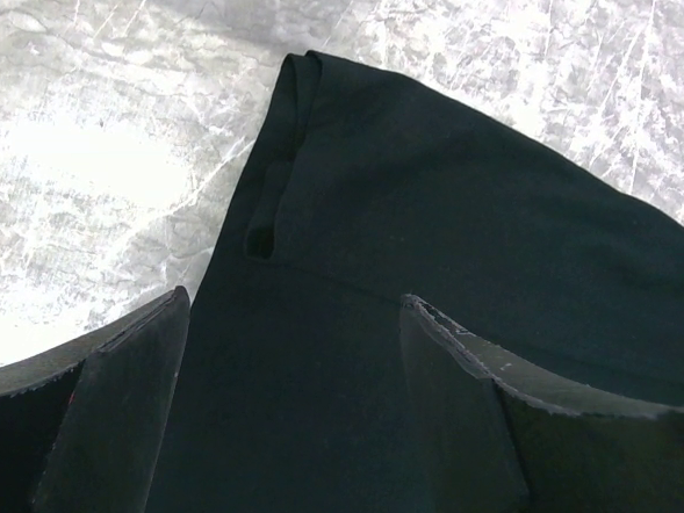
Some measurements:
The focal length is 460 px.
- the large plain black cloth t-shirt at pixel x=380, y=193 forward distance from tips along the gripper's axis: 125 millimetres
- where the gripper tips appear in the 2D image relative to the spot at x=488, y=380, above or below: Above
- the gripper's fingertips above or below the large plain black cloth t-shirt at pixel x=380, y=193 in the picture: Below
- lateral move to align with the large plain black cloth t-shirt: Right: 47 millimetres
